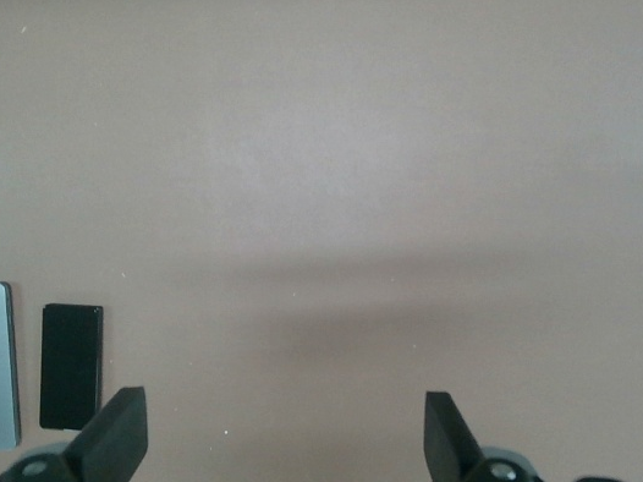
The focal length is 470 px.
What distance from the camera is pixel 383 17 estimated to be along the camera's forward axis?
0.544 metres

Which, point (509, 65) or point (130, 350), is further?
point (130, 350)

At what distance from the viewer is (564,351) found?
0.578 m

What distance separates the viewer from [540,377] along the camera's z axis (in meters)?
0.582

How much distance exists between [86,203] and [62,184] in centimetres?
3.7

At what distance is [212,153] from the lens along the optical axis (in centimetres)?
56.3

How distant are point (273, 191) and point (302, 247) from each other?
0.249ft

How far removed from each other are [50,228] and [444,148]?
0.486m

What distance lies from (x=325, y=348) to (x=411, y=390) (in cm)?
11.8

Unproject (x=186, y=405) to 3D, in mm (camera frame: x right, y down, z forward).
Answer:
(-168, 205, 593)

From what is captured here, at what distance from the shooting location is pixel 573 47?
54.4 cm

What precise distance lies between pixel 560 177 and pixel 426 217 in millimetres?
167

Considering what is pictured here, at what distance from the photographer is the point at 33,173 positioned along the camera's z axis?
0.569 m

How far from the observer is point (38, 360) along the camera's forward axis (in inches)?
23.31

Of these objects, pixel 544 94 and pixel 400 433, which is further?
pixel 400 433

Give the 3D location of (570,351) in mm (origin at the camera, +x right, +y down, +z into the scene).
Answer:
(305, 135, 578)

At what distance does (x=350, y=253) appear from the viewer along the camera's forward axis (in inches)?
22.51

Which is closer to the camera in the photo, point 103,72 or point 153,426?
point 103,72

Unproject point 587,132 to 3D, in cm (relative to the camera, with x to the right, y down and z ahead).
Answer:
(31.5, -12.8, 55.3)

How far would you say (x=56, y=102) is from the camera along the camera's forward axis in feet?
1.838

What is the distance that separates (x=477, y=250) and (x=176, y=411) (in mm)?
421
